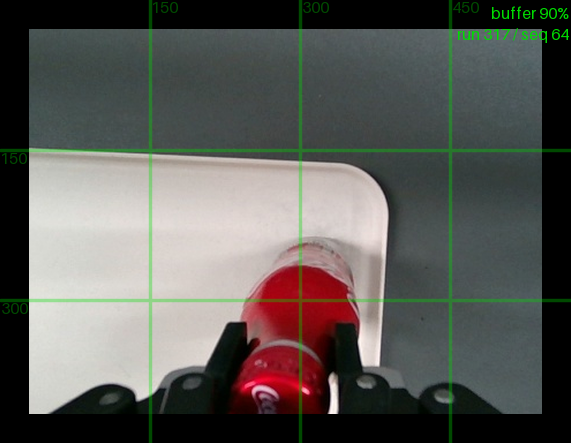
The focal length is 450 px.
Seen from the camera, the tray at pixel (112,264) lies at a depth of 324 millimeters.
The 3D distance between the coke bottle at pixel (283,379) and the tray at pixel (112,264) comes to 239 millimeters.
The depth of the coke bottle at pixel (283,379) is 118 millimeters.
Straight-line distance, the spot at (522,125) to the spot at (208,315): 254 millimeters.
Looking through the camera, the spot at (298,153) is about 305 millimeters away.
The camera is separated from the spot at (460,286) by 301 millimeters.
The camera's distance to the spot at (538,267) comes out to 294 millimeters.
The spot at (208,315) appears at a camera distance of 320 millimeters.
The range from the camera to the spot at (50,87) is 320 millimeters.
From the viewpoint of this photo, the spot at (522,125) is 288 millimeters away.
